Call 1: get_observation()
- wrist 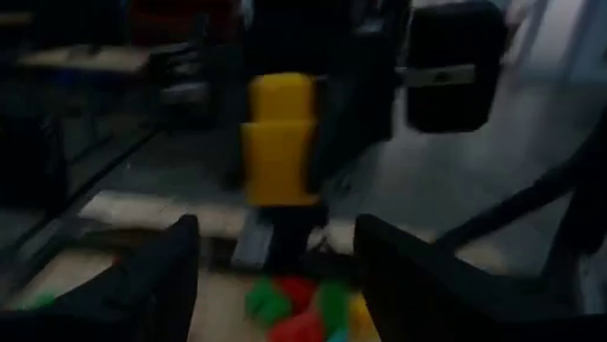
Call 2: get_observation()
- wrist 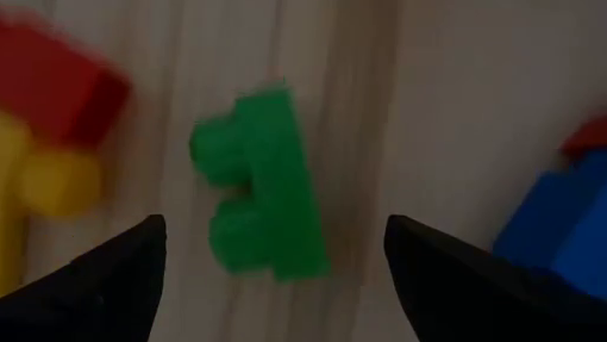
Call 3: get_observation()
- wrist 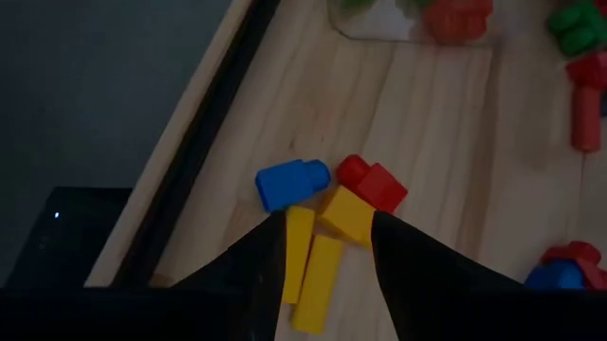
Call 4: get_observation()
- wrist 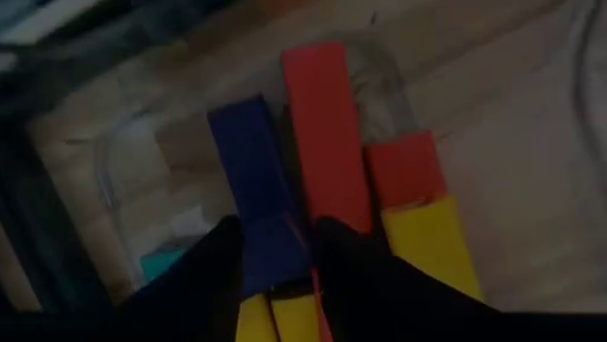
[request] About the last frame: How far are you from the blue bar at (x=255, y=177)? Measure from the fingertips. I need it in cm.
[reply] The blue bar at (x=255, y=177) is 4.8 centimetres away.
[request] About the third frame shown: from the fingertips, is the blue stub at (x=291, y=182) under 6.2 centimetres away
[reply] nope
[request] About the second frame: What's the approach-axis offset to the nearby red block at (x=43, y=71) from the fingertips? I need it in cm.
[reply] Something like 3.6 centimetres.
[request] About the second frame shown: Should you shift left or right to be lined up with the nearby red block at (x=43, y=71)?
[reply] It's left for the nearby red block at (x=43, y=71).
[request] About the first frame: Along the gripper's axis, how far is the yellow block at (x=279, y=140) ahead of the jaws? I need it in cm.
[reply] About 6.5 centimetres, forward only.
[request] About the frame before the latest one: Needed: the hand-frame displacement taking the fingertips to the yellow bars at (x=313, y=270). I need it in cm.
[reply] The move is 0.4 centimetres left, 10.3 centimetres down and 11.0 centimetres forward.
